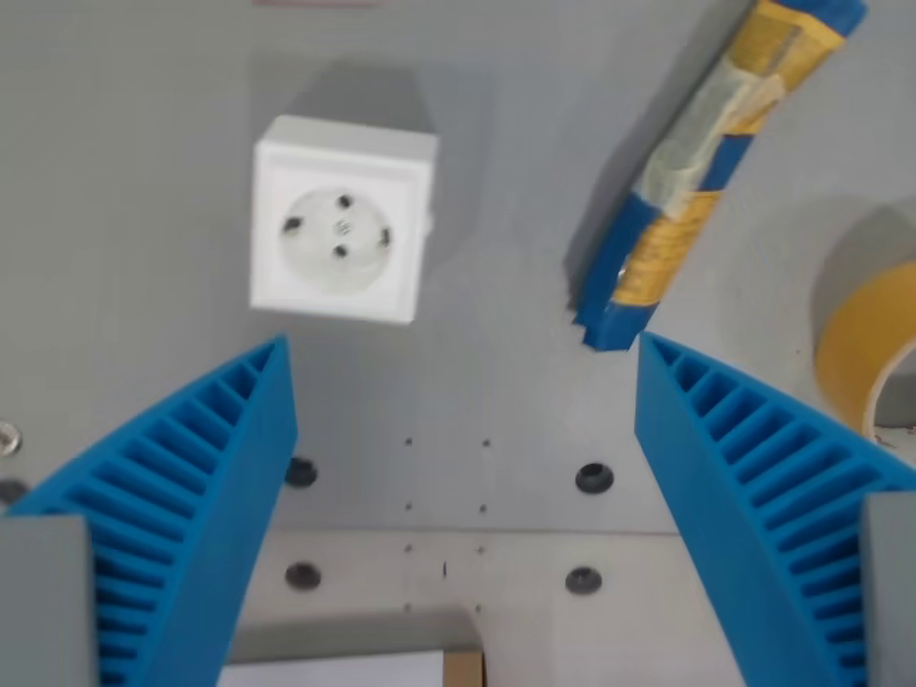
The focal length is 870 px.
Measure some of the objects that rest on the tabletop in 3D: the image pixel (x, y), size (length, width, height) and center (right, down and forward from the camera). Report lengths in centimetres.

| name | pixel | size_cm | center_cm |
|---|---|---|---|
| white power socket | [341, 221] | [6.3, 6.1, 5.1] | [-4.2, -4.9, 33.2] |

